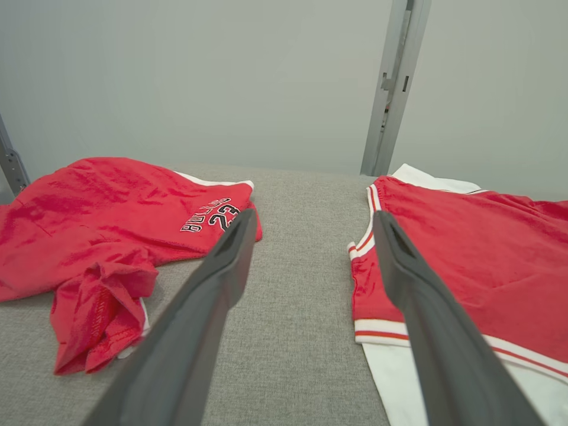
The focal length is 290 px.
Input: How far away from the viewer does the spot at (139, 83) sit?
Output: Looks like 27.1 inches.
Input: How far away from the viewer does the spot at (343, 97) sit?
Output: Looks like 26.5 inches.
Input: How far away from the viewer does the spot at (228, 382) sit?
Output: Looks like 7.5 inches.
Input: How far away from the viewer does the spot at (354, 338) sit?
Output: Looks like 8.5 inches.
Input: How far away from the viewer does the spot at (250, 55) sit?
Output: Looks like 25.2 inches.
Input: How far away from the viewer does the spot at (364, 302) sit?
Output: Looks like 9.1 inches.
